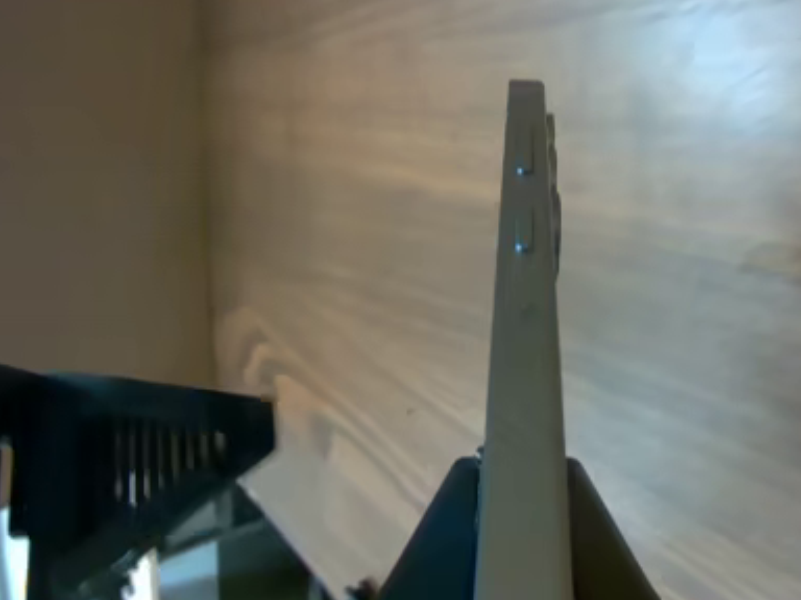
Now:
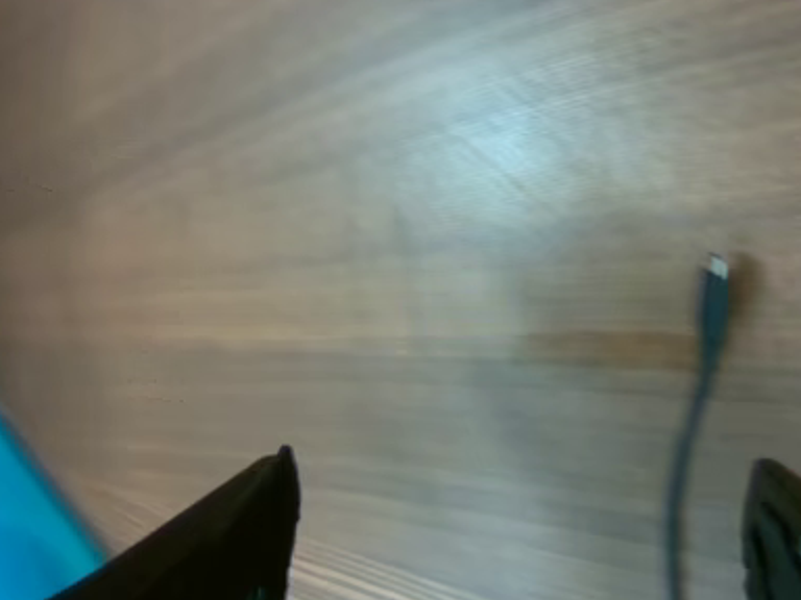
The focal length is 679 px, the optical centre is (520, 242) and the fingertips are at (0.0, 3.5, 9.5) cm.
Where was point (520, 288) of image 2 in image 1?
[774, 190]
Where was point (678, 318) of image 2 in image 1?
out of view
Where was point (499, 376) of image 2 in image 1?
[725, 281]
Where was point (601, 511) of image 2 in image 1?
out of view
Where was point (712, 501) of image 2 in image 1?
out of view
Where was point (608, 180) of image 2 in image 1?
out of view
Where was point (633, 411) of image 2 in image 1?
out of view
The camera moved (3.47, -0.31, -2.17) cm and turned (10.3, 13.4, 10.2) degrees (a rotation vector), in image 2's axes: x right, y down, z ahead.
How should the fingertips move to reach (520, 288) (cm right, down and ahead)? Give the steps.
Match in image 1: (774, 190)
Lens distortion: small
Corrected for the turn = (774, 190) rotated by (-10.3, -13.4, -10.2) degrees = (603, 284)
Shift in x = 603 - 520 = 83 px
Pixels from centre = 603 - 520 = 83 px
Depth = (focal length · move right - pixels from centre · move ahead) / shift = (679 · 3.47 - 83 · (-2.17)) / 83 = (2356.13 - (-180.11)) / 83 = 2536.24 / 83 = 30.6 cm
Right of the camera = (x - centre x) · depth / focal length = (520 - 520) · 30.6 / 679 = 0.0 cm
Down from the camera = (y - centre y) · depth / focal length = (288 - 242) · 30.6 / 679 = 2.1 cm
From the fingertips = (right, down, depth) - fingertips = (0.0, 2.1, 30.6) - (0.0, 3.5, 9.5) = (0.0, -1.4, 21.1) cm
Between the fingers? no
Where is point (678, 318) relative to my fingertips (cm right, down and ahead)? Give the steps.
Match in image 1: out of view, so can't triangulate
Estimated depth ≈ 26.5 cm
Right of the camera = (x - centre x) · depth / focal length = (678 - 520) · 26.5 / 679 = 6.2 cm
Down from the camera = (y - centre y) · depth / focal length = (318 - 242) · 26.5 / 679 = 3.0 cm
From the fingertips = (right, down, depth) - fingertips = (6.2, 3.0, 26.5) - (0.0, 3.5, 9.5) = (6.2, -0.5, 17.0) cm
Between the fingers? no
